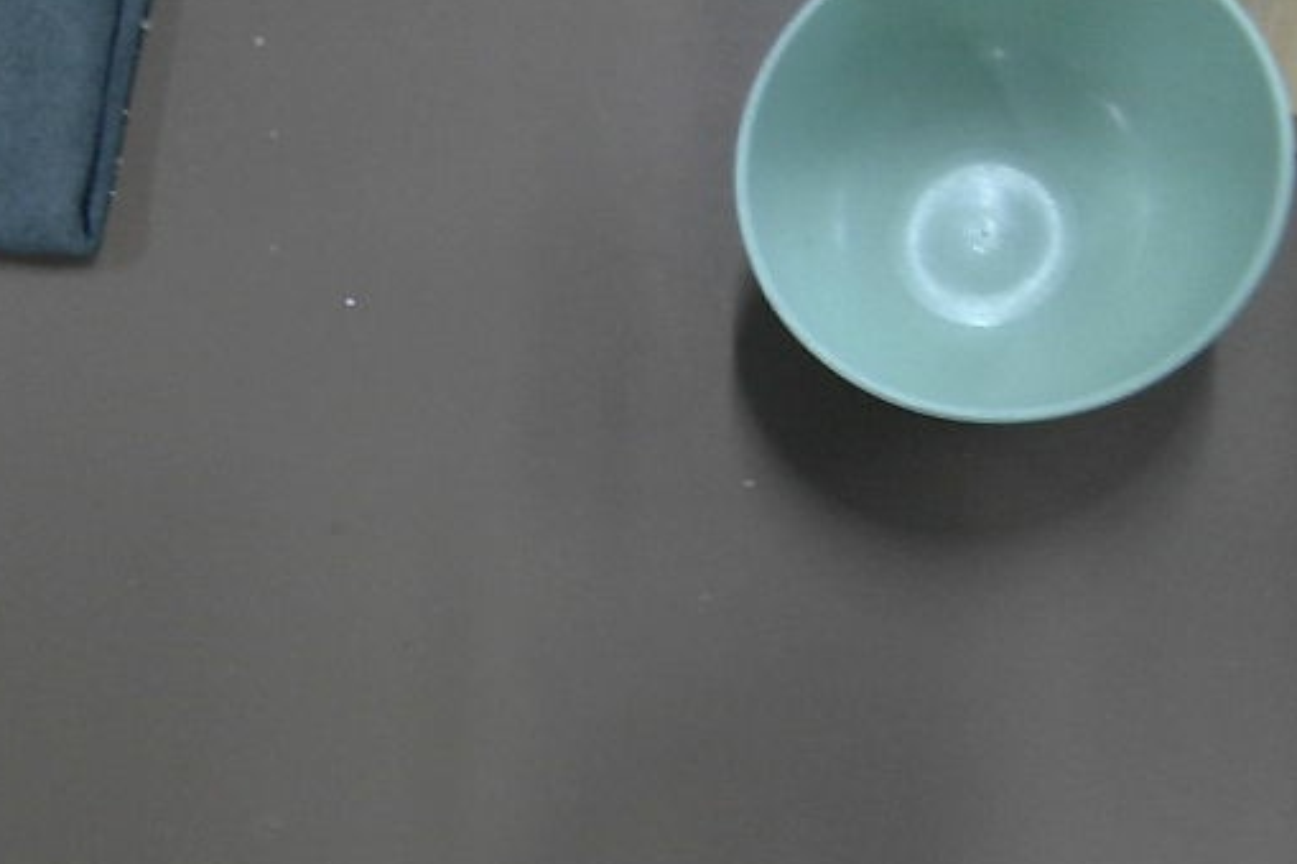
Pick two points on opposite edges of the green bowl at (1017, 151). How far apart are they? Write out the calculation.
Actual size: about 13.3 cm
Edge pixels: (737, 165), (1293, 165)
Size in pixels = 1293 - 737 = 556 px
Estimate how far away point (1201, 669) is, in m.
0.32
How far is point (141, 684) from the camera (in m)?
0.38
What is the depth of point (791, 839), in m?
0.34
